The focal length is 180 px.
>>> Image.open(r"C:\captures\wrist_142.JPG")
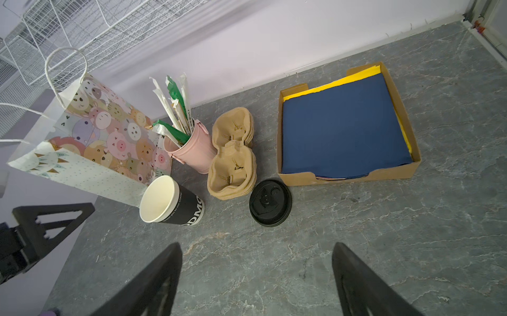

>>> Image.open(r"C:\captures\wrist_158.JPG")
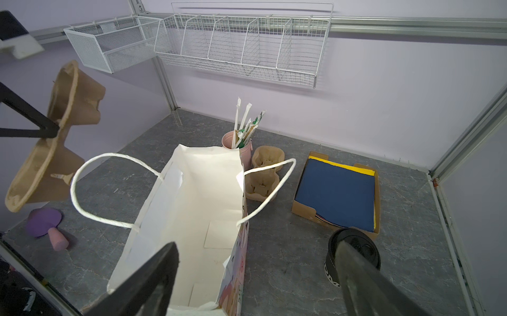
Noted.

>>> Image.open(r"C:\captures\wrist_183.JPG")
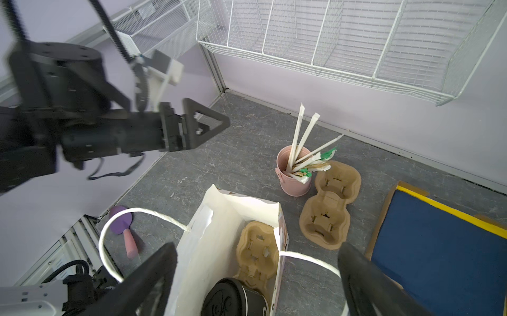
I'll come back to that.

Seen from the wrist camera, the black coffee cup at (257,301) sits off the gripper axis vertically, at 31.0 centimeters down.
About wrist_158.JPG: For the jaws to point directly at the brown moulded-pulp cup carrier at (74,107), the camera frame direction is up.
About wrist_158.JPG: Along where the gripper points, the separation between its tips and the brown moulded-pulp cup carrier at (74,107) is 20.1 centimeters.
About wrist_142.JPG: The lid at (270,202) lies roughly 25.4 centimeters from the fingertips.
